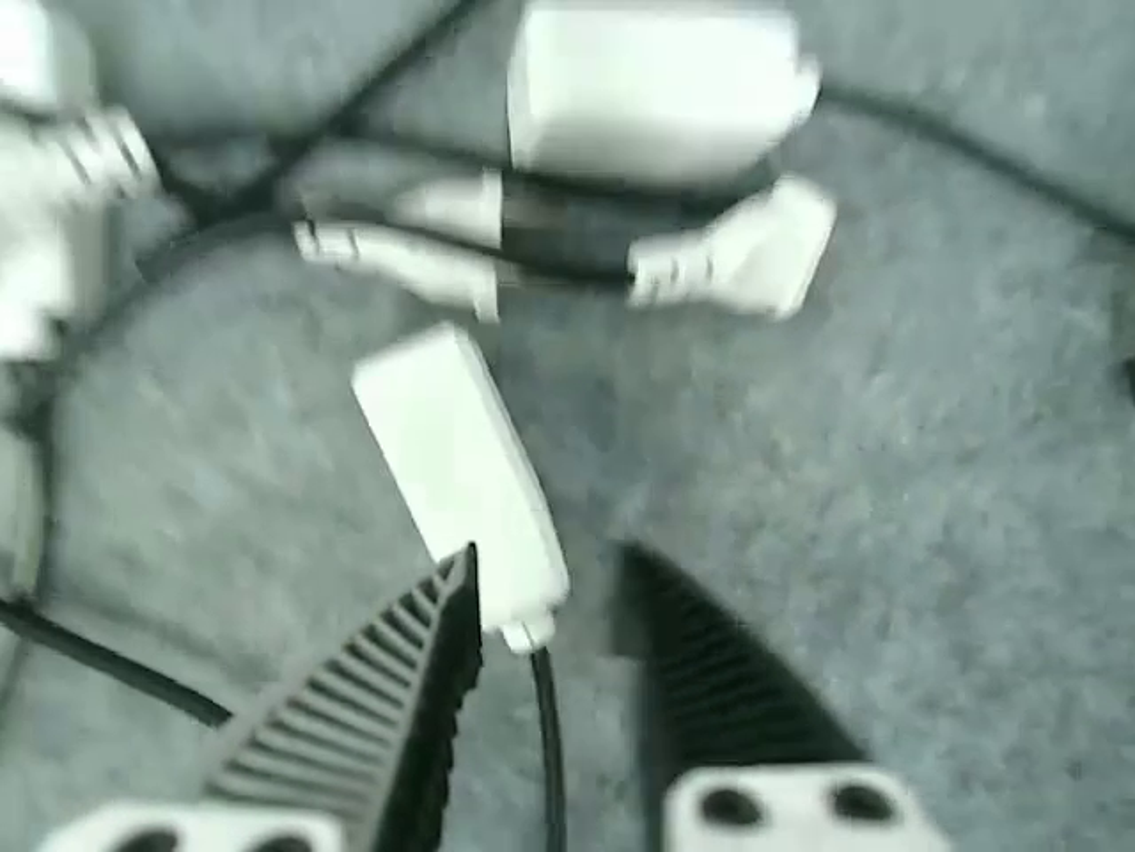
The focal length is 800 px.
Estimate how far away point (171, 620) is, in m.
0.144
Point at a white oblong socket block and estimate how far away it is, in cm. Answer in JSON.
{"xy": [463, 467], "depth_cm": 13.5}
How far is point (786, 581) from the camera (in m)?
0.158
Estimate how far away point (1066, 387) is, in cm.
16.3
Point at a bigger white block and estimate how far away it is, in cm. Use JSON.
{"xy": [649, 91], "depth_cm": 13.0}
